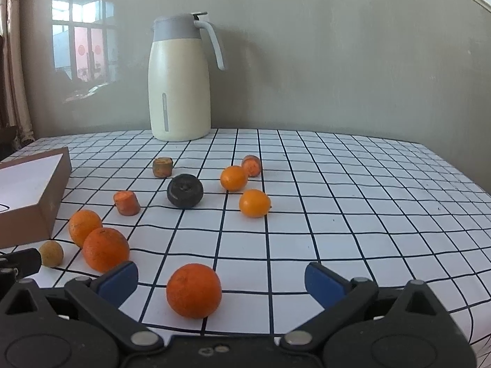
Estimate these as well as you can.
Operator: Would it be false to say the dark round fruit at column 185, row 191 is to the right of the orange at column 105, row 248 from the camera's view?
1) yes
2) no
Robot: 2
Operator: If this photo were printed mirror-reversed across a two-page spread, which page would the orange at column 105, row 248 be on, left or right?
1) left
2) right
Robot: 2
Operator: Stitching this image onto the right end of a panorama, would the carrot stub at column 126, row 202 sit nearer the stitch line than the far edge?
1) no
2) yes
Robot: 2
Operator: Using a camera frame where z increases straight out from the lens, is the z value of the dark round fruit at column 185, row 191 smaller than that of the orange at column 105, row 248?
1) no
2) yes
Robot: 1
